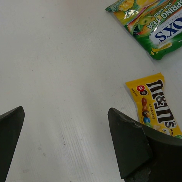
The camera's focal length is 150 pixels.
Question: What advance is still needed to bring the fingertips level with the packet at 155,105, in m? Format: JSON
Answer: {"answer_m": 0.06}

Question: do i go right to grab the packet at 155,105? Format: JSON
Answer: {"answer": true}

